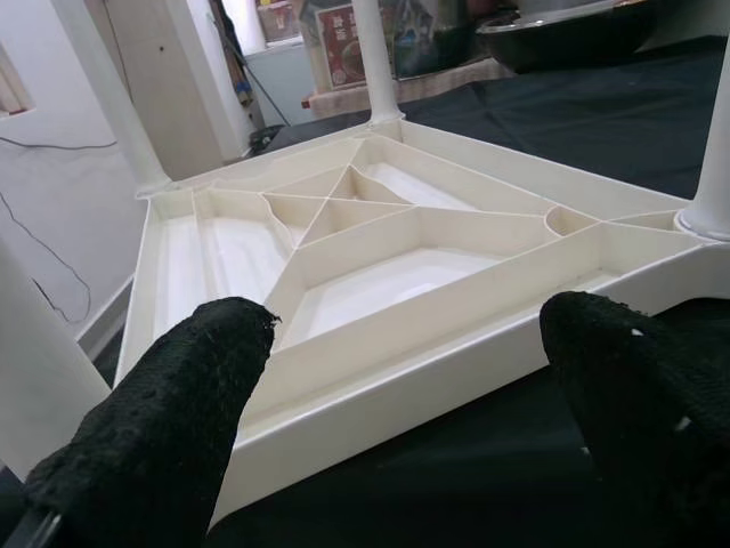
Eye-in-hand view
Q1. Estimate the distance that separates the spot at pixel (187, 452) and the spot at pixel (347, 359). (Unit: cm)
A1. About 16.2 cm.

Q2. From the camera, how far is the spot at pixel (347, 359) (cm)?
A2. 22.7 cm, roughly.

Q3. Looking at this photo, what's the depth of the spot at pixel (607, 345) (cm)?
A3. 7.7 cm or so.

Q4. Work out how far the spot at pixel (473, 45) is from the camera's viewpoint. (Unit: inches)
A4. It's about 39.6 in away.

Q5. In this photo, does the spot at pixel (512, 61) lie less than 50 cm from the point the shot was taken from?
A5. no

